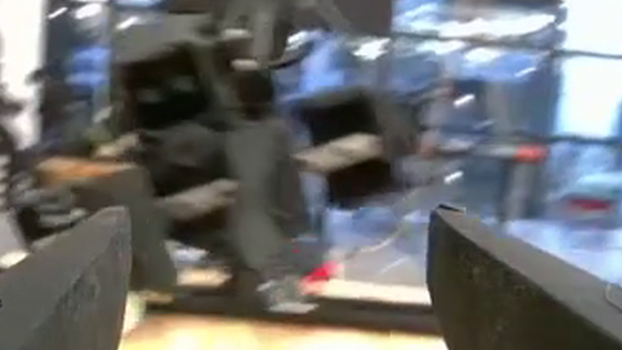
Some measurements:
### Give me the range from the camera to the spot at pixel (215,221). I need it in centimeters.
It's about 28.3 cm away.

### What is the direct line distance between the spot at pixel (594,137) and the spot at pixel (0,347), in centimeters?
Around 517.6 cm.

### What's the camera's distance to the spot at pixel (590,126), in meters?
About 4.767 m from the camera.

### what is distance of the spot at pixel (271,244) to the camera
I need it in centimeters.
The spot at pixel (271,244) sits about 25.6 cm away.

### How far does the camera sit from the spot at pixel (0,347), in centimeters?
Depth: 5.9 cm.

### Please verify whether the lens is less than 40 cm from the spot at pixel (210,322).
No.

